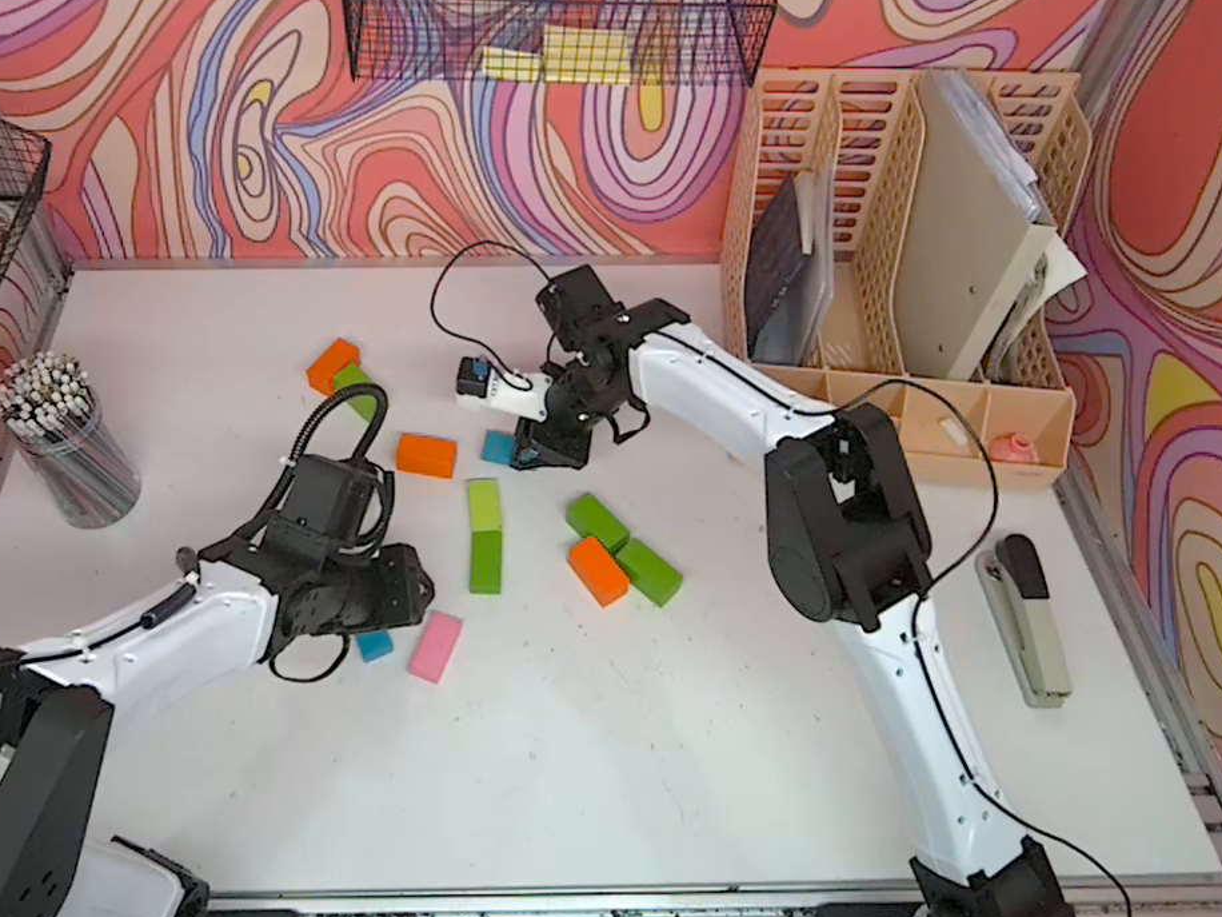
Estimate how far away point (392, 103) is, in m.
1.098
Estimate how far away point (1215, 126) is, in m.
0.879
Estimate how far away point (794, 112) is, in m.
1.118
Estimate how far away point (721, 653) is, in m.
0.919
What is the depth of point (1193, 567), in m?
0.928
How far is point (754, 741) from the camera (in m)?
0.868
